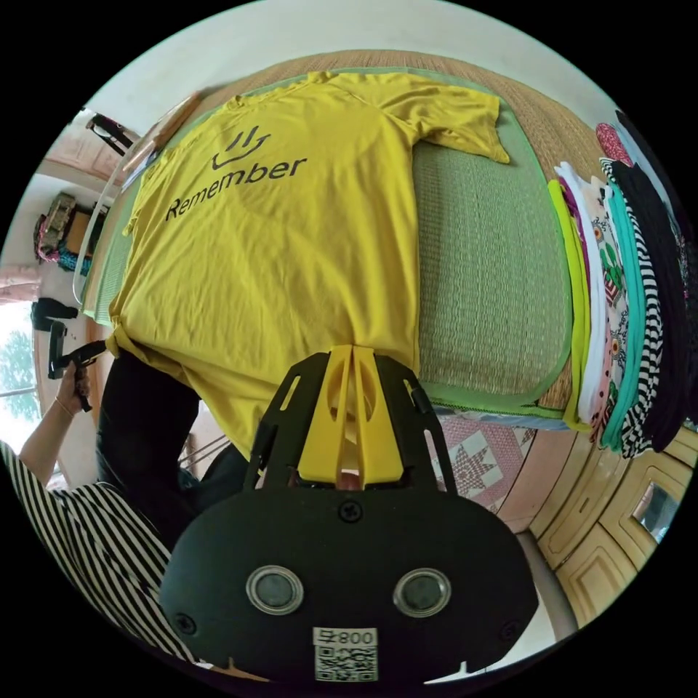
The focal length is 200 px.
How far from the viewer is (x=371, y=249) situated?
8.24 inches

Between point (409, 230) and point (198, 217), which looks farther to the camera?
point (198, 217)

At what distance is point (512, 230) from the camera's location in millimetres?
189

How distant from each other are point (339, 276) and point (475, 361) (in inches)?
7.27

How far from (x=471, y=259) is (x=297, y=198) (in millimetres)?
247

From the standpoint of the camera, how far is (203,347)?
0.250 meters

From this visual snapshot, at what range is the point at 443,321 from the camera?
0.213 metres

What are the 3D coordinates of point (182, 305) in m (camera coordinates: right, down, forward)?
(-0.286, -0.086, 0.271)

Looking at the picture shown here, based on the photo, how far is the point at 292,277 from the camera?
22.7 centimetres

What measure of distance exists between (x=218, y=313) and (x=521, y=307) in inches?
16.02

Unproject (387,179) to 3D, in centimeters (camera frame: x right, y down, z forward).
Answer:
(5.0, -23.3, 20.5)

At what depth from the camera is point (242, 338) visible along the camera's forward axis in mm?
242

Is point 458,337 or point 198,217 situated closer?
point 458,337

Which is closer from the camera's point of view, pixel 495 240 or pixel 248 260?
pixel 495 240

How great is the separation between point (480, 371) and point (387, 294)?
0.141 meters

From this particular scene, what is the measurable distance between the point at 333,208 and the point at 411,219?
0.101m

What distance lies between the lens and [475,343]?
20.8 centimetres

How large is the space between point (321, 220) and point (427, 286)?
0.156m

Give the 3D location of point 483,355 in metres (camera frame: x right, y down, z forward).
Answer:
(0.155, 0.000, 0.207)

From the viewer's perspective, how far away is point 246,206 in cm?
24.6

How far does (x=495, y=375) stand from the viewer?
20.6 centimetres
